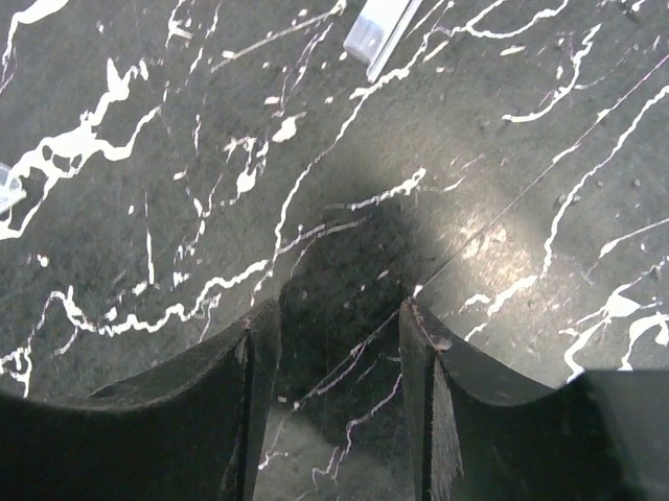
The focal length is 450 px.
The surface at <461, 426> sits 2.4 inches from the camera.
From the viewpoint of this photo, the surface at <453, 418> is 2.6 inches away.
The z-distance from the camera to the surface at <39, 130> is 6.6 inches.
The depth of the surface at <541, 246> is 5.7 inches.
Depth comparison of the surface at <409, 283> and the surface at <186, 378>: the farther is the surface at <409, 283>.
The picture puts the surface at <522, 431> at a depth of 1.8 inches.
